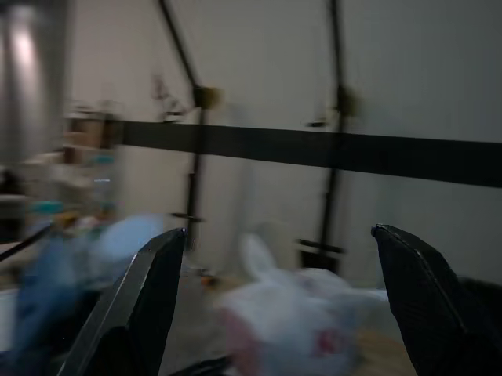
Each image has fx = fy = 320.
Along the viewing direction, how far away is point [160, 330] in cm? Somewhere near 8.1 centimetres.
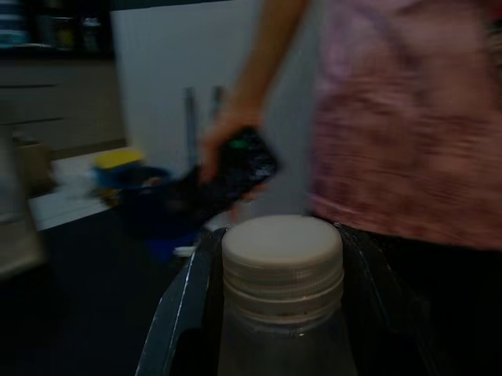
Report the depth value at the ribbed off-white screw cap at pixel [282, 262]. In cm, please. It's roughly 7.5 centimetres from the lens.
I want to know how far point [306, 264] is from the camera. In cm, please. Looks like 7.5 centimetres.
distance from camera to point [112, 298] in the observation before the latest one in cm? 7.0 centimetres or so.
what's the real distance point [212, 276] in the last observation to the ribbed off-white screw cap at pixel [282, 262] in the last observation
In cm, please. roughly 1.8 centimetres
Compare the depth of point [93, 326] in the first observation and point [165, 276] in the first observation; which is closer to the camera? Point [93, 326] in the first observation is closest.
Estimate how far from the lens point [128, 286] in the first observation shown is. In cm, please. About 7.4 centimetres from the camera.
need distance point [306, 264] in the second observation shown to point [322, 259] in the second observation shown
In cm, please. roughly 0.5 centimetres
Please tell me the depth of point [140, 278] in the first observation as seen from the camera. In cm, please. I'd estimate 7.7 centimetres.
